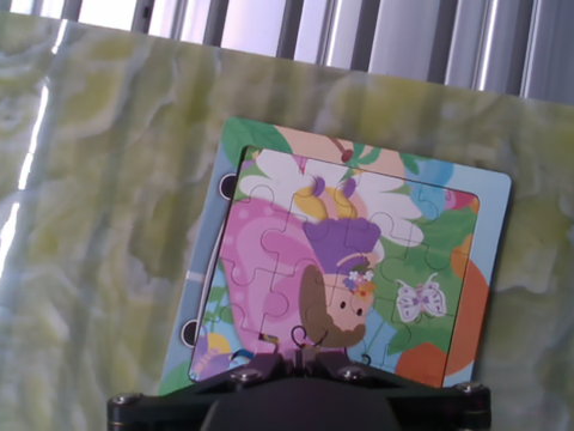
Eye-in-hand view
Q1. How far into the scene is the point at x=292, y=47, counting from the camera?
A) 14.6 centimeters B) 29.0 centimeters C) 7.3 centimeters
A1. B

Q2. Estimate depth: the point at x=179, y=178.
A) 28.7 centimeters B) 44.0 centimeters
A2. A

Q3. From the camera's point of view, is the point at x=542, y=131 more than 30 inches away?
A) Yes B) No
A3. B

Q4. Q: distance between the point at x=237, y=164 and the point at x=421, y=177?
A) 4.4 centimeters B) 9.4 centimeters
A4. B

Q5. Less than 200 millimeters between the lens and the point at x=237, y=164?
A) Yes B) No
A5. B

